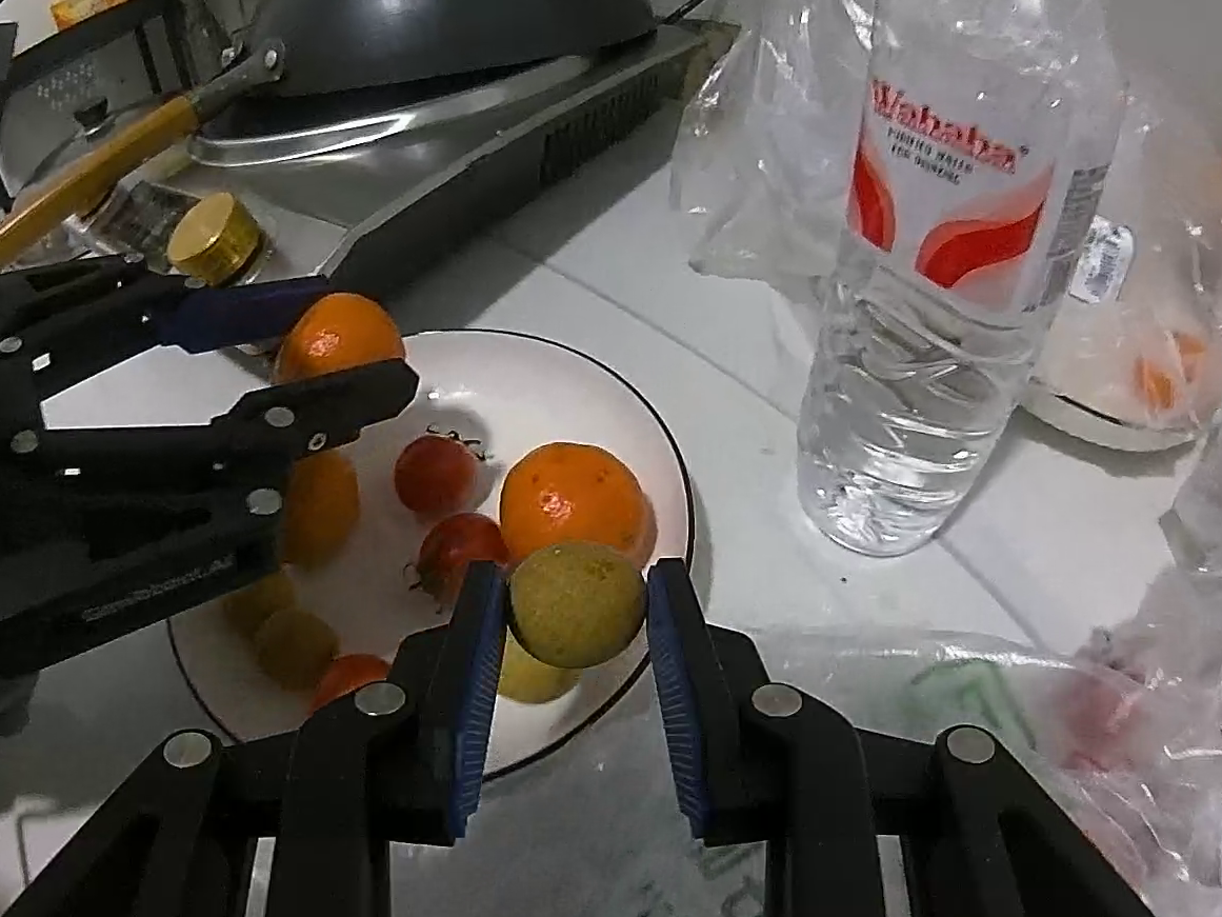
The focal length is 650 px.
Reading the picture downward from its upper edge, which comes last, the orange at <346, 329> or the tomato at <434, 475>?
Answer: the tomato
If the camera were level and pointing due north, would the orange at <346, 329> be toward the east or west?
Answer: west
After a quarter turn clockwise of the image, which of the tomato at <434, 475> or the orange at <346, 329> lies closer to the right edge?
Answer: the orange
